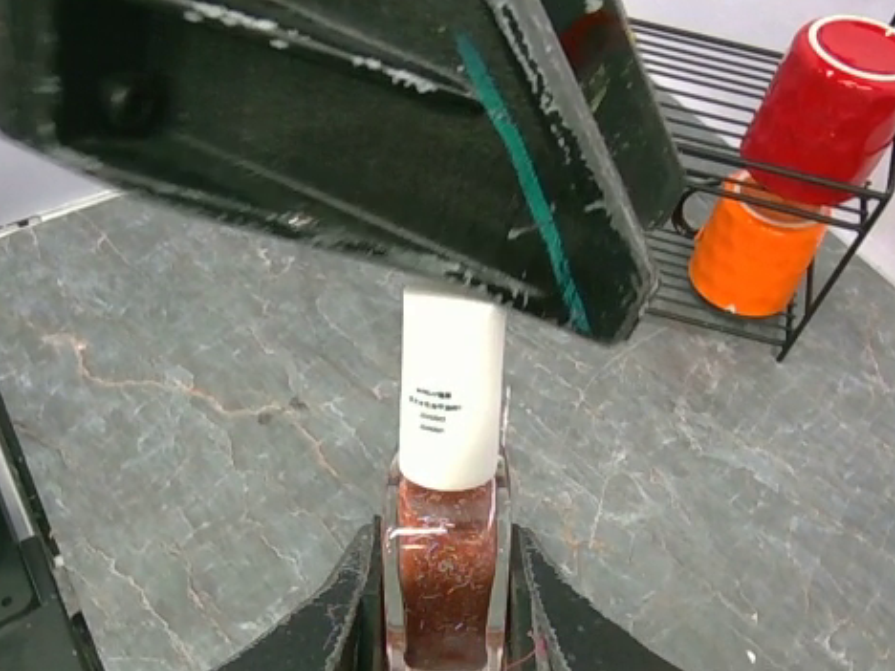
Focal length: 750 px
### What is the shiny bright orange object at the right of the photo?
An orange mug

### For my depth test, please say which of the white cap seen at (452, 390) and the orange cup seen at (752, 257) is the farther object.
The orange cup.

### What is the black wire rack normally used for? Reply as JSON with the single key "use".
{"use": "storing or drying kitchen items"}

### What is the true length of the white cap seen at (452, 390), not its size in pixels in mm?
29 millimetres.

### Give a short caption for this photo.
Robot gripper at a white-lidded container

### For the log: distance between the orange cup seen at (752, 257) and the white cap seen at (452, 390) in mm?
525 millimetres.

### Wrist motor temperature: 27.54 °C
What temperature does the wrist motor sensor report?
The wrist motor sensor reports 27.54 °C.

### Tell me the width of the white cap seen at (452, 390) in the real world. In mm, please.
15 millimetres.

